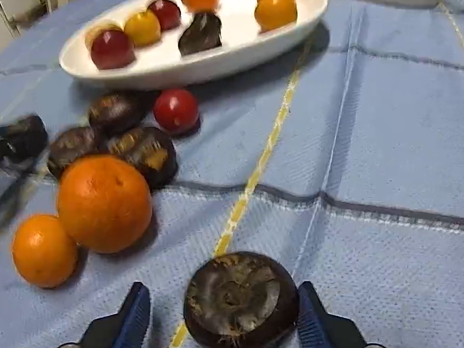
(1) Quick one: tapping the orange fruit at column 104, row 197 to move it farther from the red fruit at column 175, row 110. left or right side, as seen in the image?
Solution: Right
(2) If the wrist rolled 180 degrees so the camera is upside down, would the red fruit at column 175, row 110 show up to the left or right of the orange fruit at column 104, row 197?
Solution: Left
